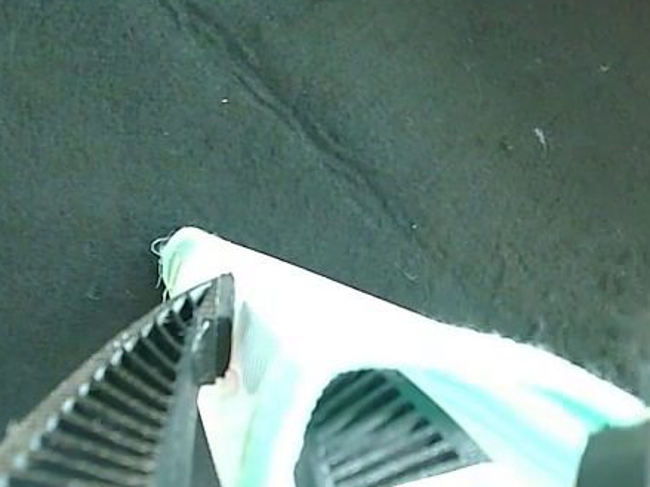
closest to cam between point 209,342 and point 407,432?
Point 407,432.
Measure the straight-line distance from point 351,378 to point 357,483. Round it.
0.02 meters.
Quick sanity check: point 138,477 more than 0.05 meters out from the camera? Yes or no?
Yes.
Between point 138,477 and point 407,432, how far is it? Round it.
0.04 meters.
